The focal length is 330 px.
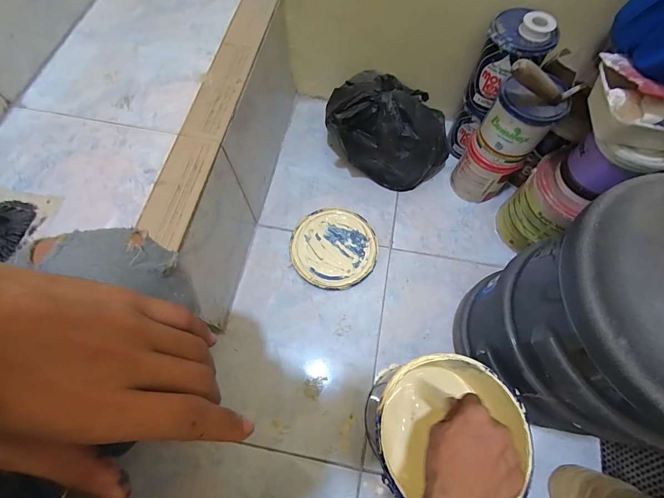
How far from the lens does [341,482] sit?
527 mm

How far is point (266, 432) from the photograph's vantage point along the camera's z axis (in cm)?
55.1

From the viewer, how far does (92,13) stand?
55.1cm

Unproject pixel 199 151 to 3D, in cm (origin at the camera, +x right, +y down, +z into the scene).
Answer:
(-18.6, -13.7, 45.8)

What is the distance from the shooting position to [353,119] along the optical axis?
0.616 meters

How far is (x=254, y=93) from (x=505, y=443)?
616 millimetres

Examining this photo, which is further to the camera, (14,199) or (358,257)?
(358,257)

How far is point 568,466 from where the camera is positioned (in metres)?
0.529

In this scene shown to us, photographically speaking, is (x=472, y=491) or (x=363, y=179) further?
(x=363, y=179)

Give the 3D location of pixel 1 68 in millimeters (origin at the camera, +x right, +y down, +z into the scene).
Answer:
(-449, -245, 442)

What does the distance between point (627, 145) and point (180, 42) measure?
0.676 m

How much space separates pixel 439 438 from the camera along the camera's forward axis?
0.334m

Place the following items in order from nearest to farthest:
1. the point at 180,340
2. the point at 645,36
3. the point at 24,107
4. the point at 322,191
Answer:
the point at 180,340 → the point at 645,36 → the point at 24,107 → the point at 322,191

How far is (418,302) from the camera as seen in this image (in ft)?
2.104

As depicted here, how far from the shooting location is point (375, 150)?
644mm

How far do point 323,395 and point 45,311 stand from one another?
49.3 centimetres

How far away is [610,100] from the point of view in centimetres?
41.0

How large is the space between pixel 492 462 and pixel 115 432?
32.2 cm

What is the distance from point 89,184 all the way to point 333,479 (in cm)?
56.9

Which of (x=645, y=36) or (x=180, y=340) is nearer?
(x=180, y=340)

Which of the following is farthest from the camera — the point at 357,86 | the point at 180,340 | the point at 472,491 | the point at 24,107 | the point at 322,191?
the point at 322,191

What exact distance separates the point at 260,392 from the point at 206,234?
0.299 m

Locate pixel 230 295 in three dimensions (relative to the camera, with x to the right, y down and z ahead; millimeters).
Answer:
(-194, 90, 624)
